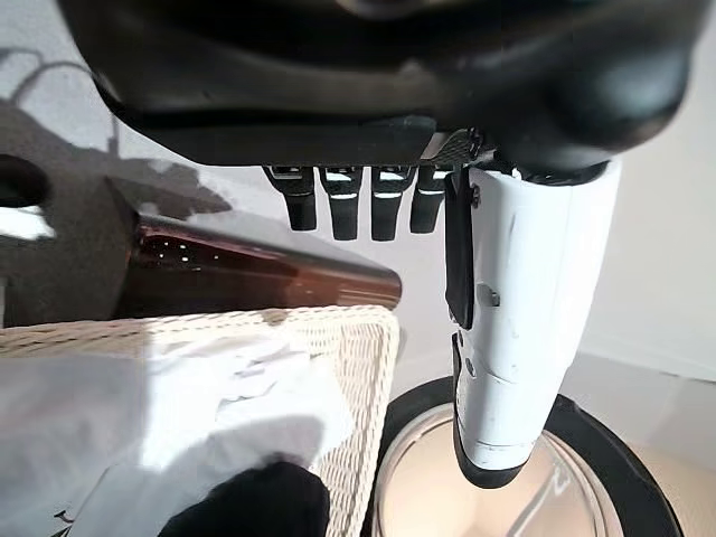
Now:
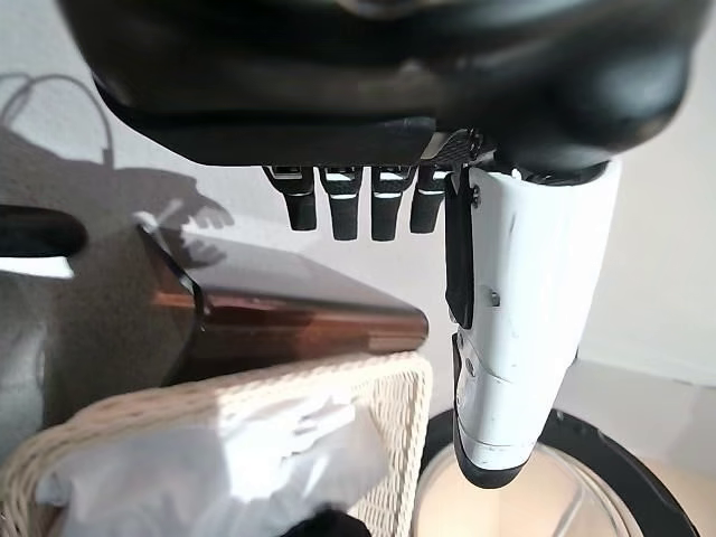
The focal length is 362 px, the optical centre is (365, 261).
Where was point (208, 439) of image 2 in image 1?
[134, 371]
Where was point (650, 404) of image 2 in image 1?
[638, 394]
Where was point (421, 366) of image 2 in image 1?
[386, 320]
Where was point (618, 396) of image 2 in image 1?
[606, 386]
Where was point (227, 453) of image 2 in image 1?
[158, 387]
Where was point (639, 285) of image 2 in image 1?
[634, 276]
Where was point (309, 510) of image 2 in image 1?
[257, 459]
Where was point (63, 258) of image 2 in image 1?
[28, 208]
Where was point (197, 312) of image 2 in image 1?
[134, 243]
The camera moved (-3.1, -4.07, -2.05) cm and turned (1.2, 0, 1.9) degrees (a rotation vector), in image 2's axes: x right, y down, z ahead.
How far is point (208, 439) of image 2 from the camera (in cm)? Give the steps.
In image 1: (134, 371)
Lens distortion: small
With the camera's turn undone = (134, 371) rotated by (-1.2, 0, -1.9) degrees = (136, 387)
Parallax in x = 136 - 208 = -72 px
Pixels from centre = 136 - 365 = -229 px
Depth = (focal length * move right - pixels from centre * move ahead) / parallax = (362 * (-3.1) - (-229) * (-2.05)) / (-72) = (-1122.2 - 469.45) / (-72) = -1591.65 / (-72) = 22.1 cm
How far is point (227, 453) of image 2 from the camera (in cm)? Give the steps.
In image 1: (158, 387)
Lens distortion: small
With the camera's turn undone = (158, 387) rotated by (-1.2, 0, -1.9) degrees = (161, 402)
Parallax in x = 161 - 227 = -66 px
Pixels from centre = 161 - 365 = -204 px
Depth = (focal length * move right - pixels from centre * move ahead) / parallax = (362 * (-3.1) - (-204) * (-2.05)) / (-66) = (-1122.2 - 418.2) / (-66) = -1540.4 / (-66) = 23.3 cm
